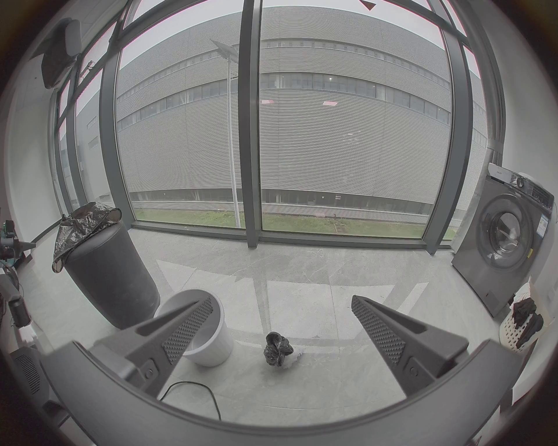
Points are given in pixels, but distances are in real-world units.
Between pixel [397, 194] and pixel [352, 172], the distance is 25.0 cm.
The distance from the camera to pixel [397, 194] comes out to 57.1 cm.
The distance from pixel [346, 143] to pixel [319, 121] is 13.8 cm.
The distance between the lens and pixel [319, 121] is 51.8 cm.
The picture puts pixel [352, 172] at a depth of 56.7 cm.
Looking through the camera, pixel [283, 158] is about 60.9 cm away.
